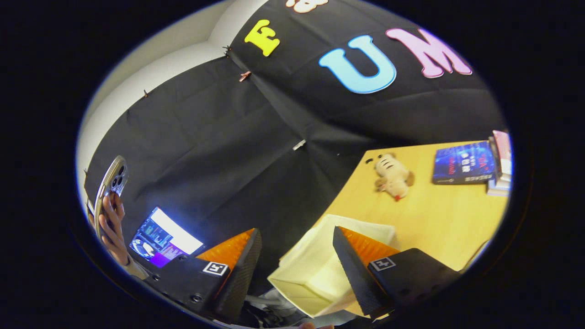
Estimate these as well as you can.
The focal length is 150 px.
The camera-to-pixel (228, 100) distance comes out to 0.868 m.
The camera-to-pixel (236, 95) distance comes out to 0.898 m.
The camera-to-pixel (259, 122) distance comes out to 0.944 m.
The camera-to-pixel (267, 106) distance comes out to 0.985 m.
